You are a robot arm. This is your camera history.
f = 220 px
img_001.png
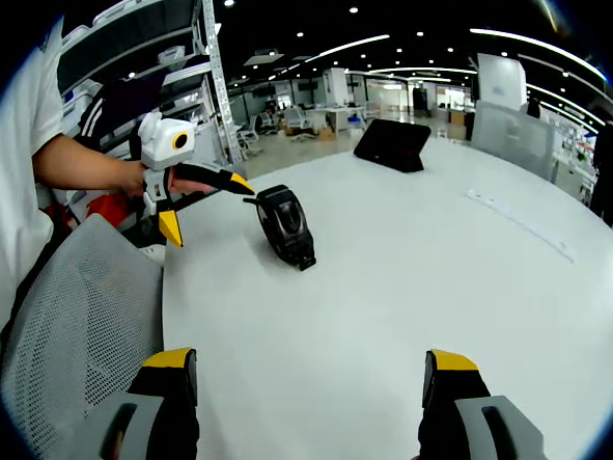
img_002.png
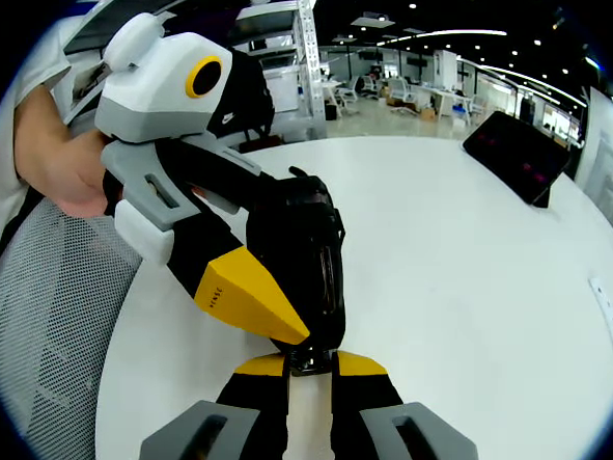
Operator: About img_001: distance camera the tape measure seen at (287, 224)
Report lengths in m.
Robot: Somewhere near 0.25m.
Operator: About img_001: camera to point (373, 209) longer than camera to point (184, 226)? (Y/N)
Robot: N.
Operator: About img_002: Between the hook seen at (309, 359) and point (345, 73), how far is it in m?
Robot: About 6.02m apart.
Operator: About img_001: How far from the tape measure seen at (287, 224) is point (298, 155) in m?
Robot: About 3.36m, straight-line.
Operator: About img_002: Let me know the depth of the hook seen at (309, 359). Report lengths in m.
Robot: It's roughly 0.11m from the lens.
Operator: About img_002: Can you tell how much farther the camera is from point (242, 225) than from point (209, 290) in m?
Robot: That's about 0.18m.
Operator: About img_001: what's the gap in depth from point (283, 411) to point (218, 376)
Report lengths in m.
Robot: 0.03m behind.
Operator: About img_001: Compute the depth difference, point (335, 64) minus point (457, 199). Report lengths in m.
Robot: Point (335, 64) is 4.39m farther back.
